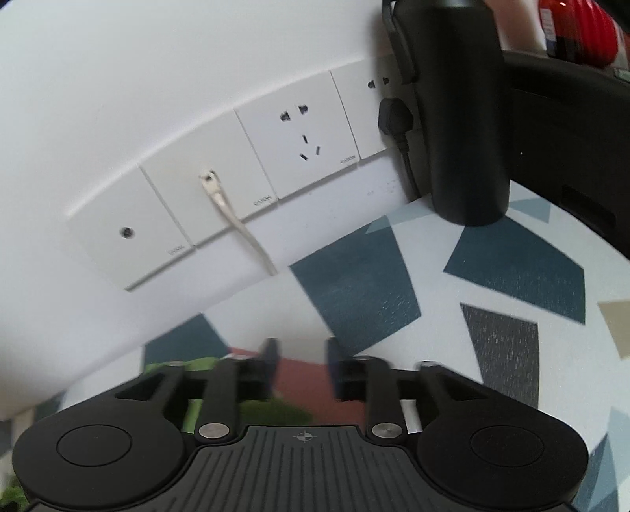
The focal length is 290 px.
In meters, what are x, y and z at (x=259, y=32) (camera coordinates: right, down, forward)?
(-0.037, -0.220, 0.200)

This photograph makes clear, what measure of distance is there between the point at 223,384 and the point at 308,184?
0.259 m

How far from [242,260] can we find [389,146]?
0.692 feet

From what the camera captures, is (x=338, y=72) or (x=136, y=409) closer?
(x=136, y=409)

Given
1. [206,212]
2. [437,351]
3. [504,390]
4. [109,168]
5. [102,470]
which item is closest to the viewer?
[102,470]

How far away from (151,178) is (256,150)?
4.07 inches

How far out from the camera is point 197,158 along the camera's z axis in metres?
0.248

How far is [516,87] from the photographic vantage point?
20.0 centimetres

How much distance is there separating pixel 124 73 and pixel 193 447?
0.924 feet

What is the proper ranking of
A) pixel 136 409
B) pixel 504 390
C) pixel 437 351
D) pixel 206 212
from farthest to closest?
pixel 206 212 → pixel 437 351 → pixel 504 390 → pixel 136 409

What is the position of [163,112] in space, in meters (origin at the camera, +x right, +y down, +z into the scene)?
(-0.122, -0.145, 0.216)

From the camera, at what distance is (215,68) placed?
209mm

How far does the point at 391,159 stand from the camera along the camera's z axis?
31.4 cm

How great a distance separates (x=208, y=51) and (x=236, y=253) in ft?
0.694

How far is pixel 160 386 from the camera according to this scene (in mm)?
74

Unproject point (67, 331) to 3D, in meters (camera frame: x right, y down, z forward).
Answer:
(-0.297, 0.071, 0.287)

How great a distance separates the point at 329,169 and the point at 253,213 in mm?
92

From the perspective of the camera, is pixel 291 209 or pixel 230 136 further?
pixel 291 209

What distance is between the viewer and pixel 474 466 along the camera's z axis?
41mm

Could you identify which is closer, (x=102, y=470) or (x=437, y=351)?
(x=102, y=470)

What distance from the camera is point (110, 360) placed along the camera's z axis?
0.332 metres

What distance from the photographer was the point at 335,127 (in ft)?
0.906

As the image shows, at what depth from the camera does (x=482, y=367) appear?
149mm
